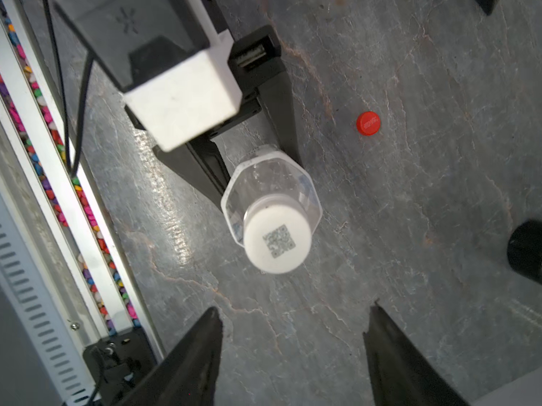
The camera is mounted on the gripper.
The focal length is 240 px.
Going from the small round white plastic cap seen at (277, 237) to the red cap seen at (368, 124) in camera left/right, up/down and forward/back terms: 0.105 meters right, 0.094 meters up and 0.214 meters forward.
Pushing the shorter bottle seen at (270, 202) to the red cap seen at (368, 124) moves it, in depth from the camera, farther
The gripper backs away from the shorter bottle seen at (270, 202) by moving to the right.
